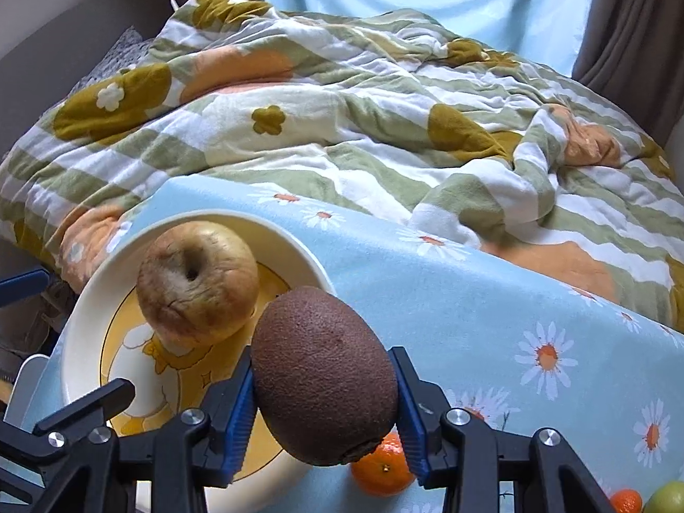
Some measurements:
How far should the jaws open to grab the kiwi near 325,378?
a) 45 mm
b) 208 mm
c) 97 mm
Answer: a) 45 mm
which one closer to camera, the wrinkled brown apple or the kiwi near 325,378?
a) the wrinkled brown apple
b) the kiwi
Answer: b) the kiwi
